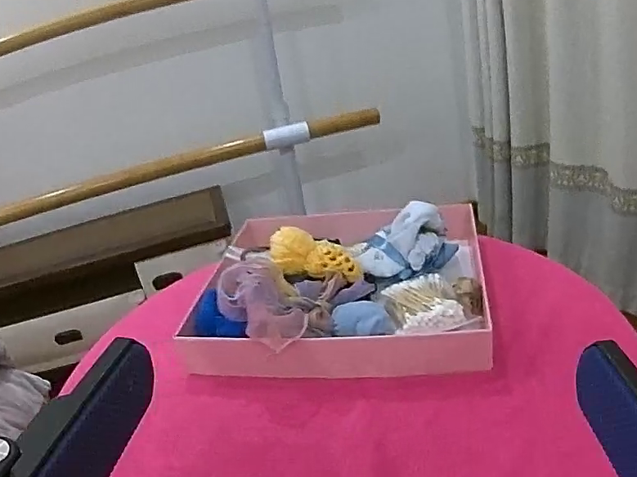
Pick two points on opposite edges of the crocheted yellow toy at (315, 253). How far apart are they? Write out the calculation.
True size ≈ 9.1 cm
Edges: (269, 247), (356, 260)
Size in pixels = √((356 − 269)² + (260 − 247)²) = 88 px
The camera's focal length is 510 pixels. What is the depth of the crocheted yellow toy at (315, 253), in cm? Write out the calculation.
Depth = focal length × true size ÷ size in pixels = 510 × 9.1 ÷ 88 = 52.7 cm
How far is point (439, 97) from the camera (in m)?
2.01
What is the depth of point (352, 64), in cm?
182.3
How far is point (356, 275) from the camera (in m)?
0.52
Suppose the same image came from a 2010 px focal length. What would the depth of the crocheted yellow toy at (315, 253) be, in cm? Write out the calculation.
Depth = focal length × true size ÷ size in pixels = 2010 × 9.1 ÷ 88 = 207.9 cm
